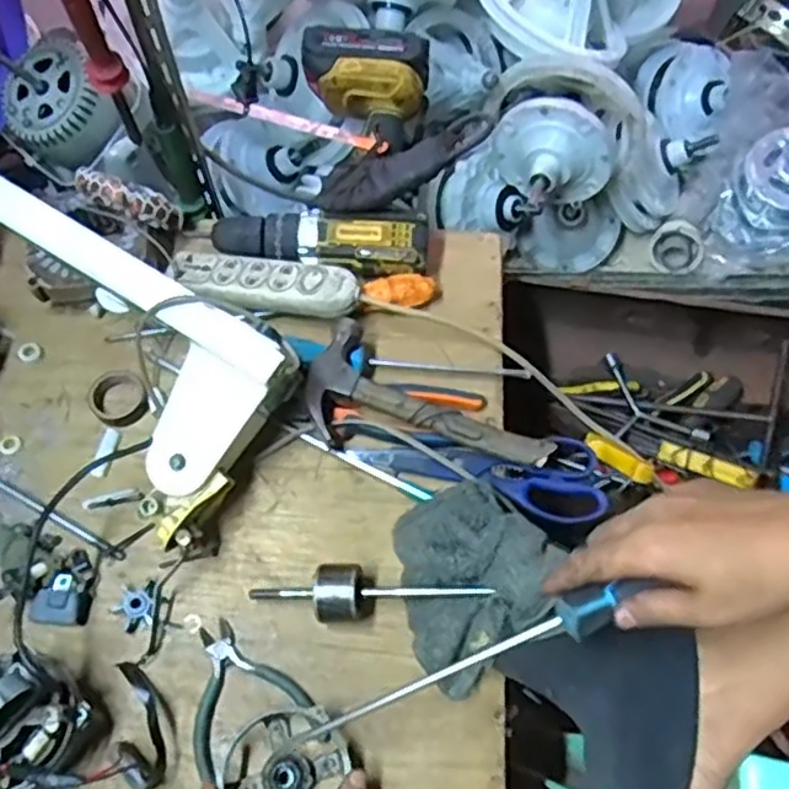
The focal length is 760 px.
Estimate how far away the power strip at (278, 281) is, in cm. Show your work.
Endpoints: (174, 275), (359, 296)
Real size ≈ 16.1 cm
Size in the image = √((359 − 174)² + (296 − 275)²) = 186 px
Distance = focal length × real size / size in the image = 760 × 16.1 / 186 = 65.8 cm
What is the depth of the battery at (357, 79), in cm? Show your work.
Endpoints: (302, 70), (428, 70)
Real size ≈ 11.6 cm
Size in the image = 428 − 302 = 126 px
Distance = focal length × real size / size in the image = 760 × 11.6 / 126 = 70.0 cm
